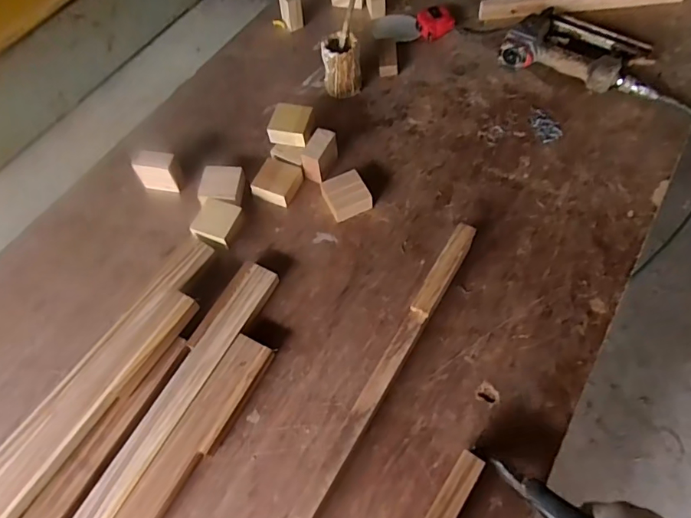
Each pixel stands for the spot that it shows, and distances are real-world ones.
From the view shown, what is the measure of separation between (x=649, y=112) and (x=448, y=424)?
608 mm

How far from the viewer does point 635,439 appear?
1.22 m

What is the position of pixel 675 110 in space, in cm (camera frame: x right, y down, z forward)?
(53.0, -23.8, 77.2)

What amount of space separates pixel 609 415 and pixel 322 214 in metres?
1.00

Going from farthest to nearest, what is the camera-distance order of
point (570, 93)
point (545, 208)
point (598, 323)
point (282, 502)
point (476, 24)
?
point (476, 24), point (570, 93), point (545, 208), point (598, 323), point (282, 502)

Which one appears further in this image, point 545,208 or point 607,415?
point 607,415

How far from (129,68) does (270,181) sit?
1.68m

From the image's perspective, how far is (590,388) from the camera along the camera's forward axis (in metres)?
1.30

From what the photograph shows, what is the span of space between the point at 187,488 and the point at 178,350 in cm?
16.8

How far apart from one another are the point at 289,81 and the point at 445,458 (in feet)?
2.25

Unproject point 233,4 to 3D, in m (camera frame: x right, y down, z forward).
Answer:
(-0.505, -1.144, 2.163)

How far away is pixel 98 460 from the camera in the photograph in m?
0.58

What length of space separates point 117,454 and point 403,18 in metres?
0.85

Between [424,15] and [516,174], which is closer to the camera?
[516,174]

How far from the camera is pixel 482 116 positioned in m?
0.82

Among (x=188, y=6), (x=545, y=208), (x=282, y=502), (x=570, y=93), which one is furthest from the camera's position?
(x=188, y=6)

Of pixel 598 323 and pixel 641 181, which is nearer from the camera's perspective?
pixel 598 323

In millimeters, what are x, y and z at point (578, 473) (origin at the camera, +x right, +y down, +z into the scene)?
(560, 516, 1157)

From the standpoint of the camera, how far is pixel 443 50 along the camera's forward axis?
88.9cm

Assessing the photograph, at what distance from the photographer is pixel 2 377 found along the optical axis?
65.8cm

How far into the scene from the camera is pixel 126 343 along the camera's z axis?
0.61 m

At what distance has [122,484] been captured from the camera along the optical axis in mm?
563

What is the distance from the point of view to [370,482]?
0.57 meters
